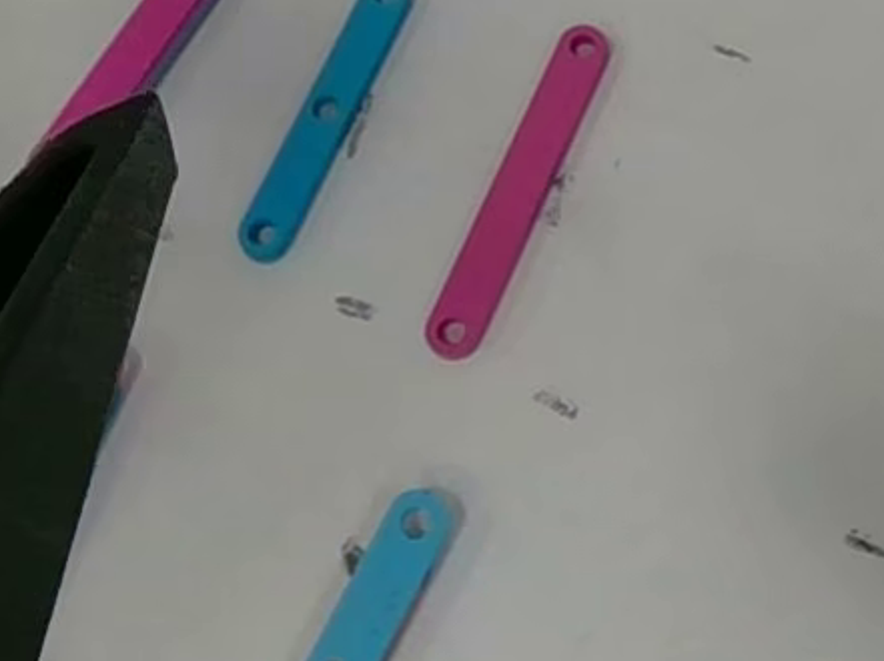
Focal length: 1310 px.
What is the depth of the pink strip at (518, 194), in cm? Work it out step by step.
Physical size ≈ 12.9 cm
Edge pixels: (443, 354), (596, 28)
Size in pixels = sqrt((596 - 443)^2 + (354 - 28)^2) = 360 px
Depth = focal length * physical size / size in pixels = 1310 * 12.9 / 360 = 46.9 cm
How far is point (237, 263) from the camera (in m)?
0.453
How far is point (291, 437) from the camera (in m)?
0.425
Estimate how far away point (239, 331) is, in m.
0.443
